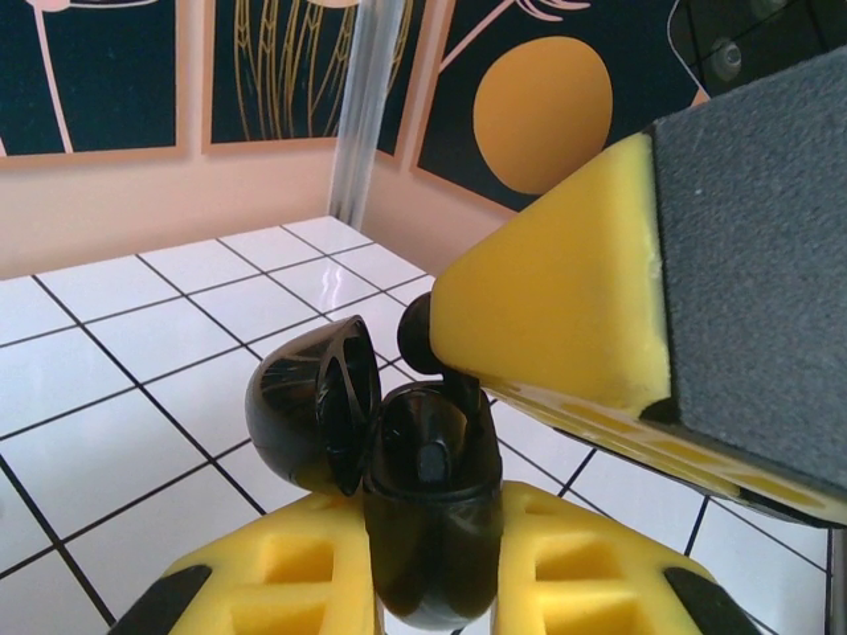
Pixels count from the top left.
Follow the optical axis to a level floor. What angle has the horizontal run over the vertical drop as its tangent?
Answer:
59°.
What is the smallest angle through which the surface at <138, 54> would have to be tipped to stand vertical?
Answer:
1°.
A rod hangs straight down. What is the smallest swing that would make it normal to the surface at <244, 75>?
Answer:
89°.
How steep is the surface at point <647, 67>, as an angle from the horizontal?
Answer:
89°.
